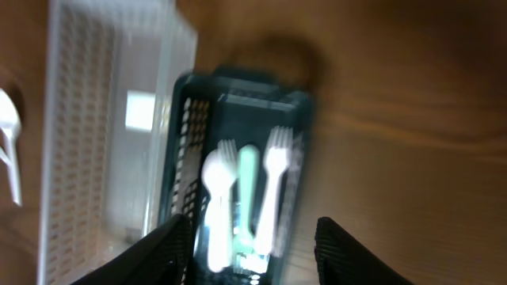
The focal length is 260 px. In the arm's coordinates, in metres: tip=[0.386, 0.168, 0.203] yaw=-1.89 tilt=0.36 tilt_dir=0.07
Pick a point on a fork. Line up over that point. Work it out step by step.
Fork: pixel (277, 153)
Spot straight below the gripper: (277, 155)
Gap right in the image ≈ 0.000 m
Gap up in the image ≈ 0.002 m
Image right, in the arm's axes = (cos(yaw), sin(yaw)) = (cos(-1.89), sin(-1.89)) = (-0.314, -0.949)
Image up, in the arm's axes = (-sin(yaw), cos(yaw)) = (0.949, -0.314)
Move = gap right * image right + gap up * image up = 0.000 * (-0.314, -0.949) + 0.002 * (0.949, -0.314) = (0.002, -0.001) m
Goal = tip + move = (0.386, 0.168) + (0.002, -0.001) = (0.388, 0.167) m
Length of the move = sqrt(0.002^2 + (-0.001)^2) = 0.002 m
Lined up before the move (within 0.02 m)? 0.002 < 0.02, so yes
